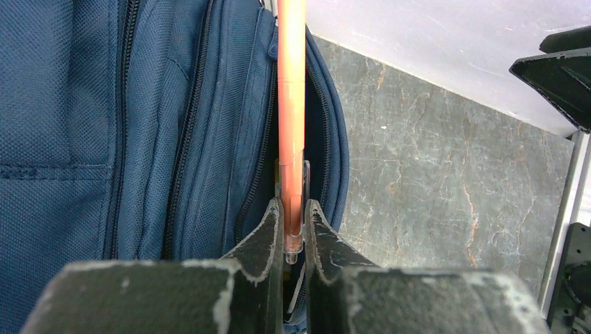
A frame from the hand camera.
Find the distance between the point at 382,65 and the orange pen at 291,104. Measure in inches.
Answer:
The vector from the point at 382,65 to the orange pen at 291,104 has a length of 22.9 inches.
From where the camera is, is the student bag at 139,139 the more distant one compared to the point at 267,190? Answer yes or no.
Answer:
no
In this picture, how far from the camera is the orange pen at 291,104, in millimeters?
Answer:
The distance between the lens and the orange pen at 291,104 is 129 millimeters.
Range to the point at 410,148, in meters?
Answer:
From where the picture was taken, the point at 410,148 is about 0.563 meters away.
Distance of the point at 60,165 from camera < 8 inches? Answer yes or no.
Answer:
yes
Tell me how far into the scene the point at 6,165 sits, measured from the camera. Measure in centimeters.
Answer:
Seen from the camera, the point at 6,165 lies at a depth of 10.7 centimeters.
